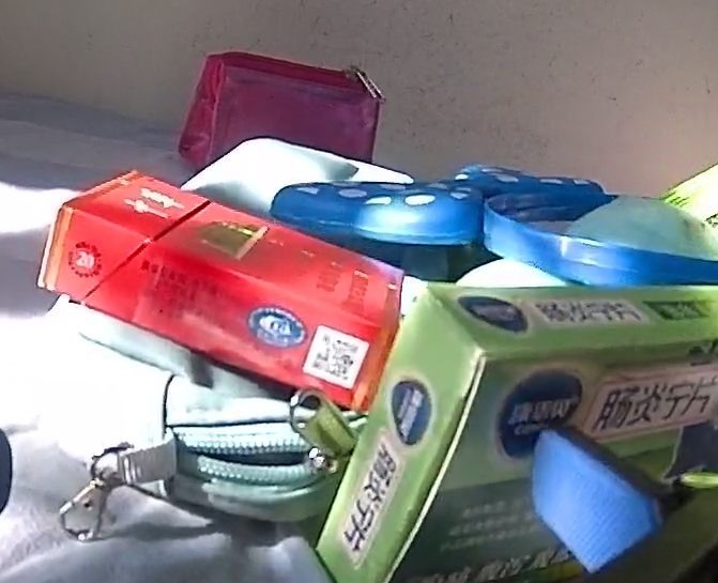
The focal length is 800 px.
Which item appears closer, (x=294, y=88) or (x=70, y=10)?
(x=294, y=88)

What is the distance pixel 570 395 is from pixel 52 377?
15.1 centimetres

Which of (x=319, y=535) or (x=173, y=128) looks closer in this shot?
(x=319, y=535)

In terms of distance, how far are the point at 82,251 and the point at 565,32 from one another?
16.19 inches

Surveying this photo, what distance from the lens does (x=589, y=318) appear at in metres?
0.162

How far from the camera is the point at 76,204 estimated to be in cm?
18.5

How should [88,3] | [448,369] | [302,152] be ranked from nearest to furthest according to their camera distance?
[448,369] < [302,152] < [88,3]

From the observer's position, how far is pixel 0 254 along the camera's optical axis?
0.286 metres

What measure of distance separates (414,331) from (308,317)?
0.125 feet

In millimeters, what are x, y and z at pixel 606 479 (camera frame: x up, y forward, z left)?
(-28, 111, -36)

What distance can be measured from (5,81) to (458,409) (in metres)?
0.451

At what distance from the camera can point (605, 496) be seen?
0.111 m

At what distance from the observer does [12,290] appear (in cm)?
26.5

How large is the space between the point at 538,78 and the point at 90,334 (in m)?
0.407

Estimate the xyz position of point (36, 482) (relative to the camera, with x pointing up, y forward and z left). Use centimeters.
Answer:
(-4.9, 18.5, 7.9)

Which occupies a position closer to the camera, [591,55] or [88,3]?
[88,3]

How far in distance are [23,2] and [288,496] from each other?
0.415 m

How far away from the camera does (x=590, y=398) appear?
160 mm

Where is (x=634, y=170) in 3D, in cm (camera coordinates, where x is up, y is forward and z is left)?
(8.4, 54.9, -20.0)

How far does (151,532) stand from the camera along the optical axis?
0.182 metres

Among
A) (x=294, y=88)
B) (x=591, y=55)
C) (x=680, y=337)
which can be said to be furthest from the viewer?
(x=591, y=55)

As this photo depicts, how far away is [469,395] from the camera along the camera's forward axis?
0.470 feet

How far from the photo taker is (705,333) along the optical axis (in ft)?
0.569
